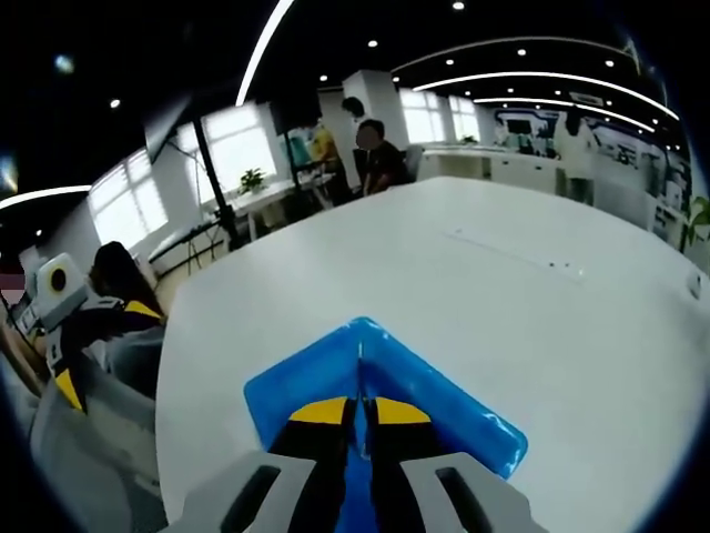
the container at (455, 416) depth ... 5.1 in
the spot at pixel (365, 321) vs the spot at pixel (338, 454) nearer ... the spot at pixel (338, 454)
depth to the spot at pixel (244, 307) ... 14.2 in
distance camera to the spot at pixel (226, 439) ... 6.5 in
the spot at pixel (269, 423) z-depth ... 5.5 in
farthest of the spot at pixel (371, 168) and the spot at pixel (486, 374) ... the spot at pixel (371, 168)
